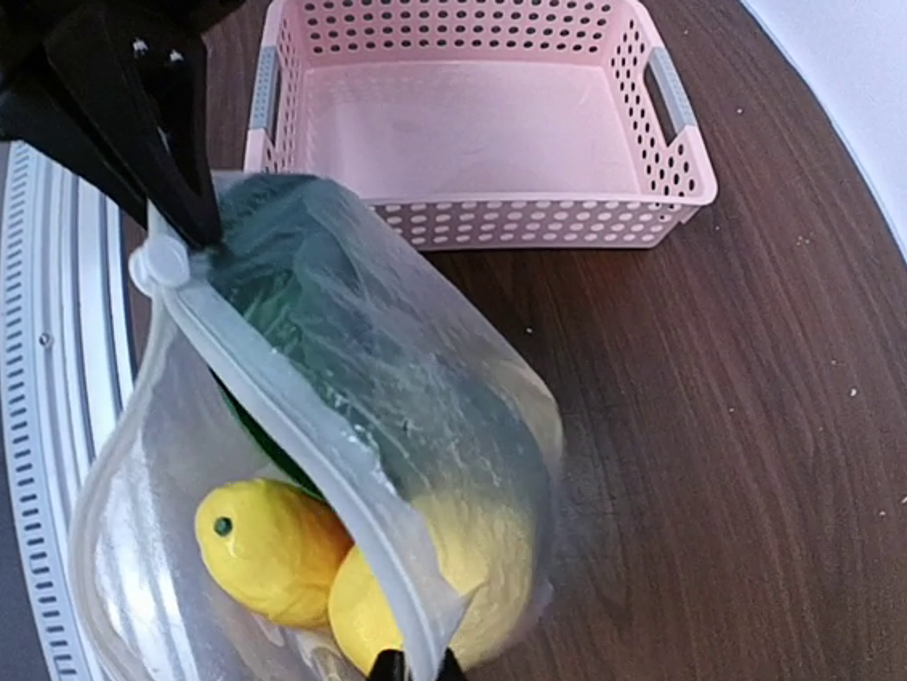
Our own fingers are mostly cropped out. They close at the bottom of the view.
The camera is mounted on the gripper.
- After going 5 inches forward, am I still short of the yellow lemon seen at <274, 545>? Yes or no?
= No
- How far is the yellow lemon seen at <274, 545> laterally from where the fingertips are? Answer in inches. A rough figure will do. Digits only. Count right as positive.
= -2
